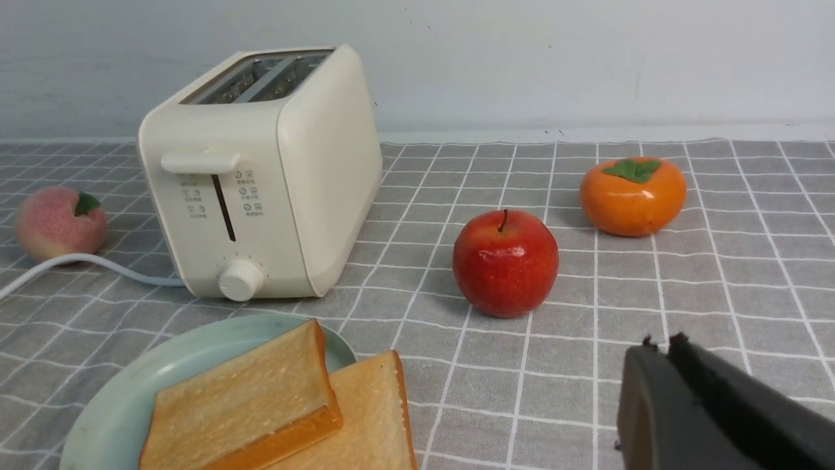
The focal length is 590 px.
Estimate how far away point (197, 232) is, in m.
0.450
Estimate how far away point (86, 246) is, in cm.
58.3
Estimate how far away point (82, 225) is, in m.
0.577
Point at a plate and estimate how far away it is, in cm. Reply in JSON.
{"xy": [106, 439], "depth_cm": 37.9}
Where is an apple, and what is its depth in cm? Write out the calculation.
Position in the image: (505, 250)
Edges: (505, 209), (505, 318)
Size in the image = 318 - 209 = 109 px
Physical size ≈ 8.2 cm
Depth = focal length * physical size / size in the image = 590 * 8.2 / 109 = 44.4 cm
